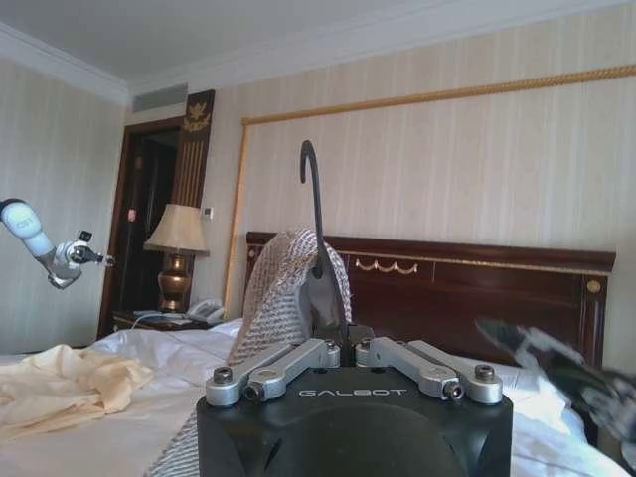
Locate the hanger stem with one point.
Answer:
(316,213)

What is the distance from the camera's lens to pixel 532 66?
1.844 m

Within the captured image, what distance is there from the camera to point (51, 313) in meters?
3.205

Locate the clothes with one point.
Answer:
[283,288]

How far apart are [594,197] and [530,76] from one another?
2.131 ft

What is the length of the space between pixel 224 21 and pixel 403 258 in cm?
190.9

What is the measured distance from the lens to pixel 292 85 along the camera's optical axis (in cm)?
260.0

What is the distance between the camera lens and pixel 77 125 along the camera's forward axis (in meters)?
3.298

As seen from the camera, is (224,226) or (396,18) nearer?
(396,18)

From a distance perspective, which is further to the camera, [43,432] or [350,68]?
[350,68]

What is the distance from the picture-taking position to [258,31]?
258.7cm

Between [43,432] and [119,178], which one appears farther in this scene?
[119,178]

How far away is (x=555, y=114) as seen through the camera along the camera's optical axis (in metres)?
1.776

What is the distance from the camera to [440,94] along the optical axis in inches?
81.22

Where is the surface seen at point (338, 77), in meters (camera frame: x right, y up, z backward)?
(0.113, 1.033, -2.419)

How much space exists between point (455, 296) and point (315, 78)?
161.7cm

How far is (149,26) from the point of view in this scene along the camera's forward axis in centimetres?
264.5

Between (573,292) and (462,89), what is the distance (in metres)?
1.116

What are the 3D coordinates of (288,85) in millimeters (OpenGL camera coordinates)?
(-211, 1059, -2621)
